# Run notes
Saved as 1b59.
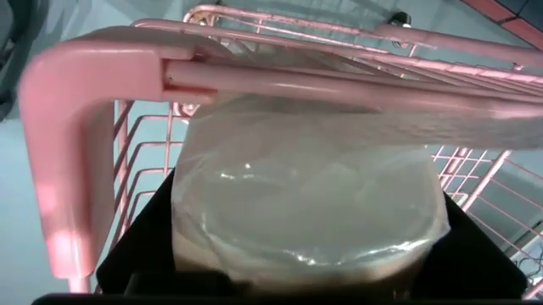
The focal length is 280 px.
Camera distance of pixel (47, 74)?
0.064 metres.
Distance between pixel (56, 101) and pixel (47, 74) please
0.006 metres.
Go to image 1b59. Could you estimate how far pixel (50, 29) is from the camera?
0.620 metres.
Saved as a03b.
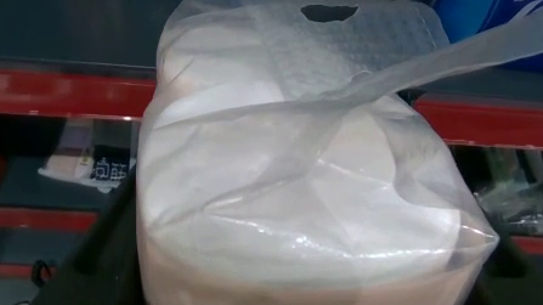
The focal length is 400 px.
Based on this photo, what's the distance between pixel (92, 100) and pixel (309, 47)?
0.267 metres.
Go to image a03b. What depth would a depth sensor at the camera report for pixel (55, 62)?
0.313 metres.
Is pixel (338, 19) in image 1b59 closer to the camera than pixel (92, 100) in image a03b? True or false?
False.
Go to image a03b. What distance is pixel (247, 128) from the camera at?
0.085 metres.
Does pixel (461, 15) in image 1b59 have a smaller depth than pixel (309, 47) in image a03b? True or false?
False.
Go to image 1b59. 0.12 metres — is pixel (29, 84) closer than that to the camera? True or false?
True.
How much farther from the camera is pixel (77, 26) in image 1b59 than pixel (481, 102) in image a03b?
0.272 metres.
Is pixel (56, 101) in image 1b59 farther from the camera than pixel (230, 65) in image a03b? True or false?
False.
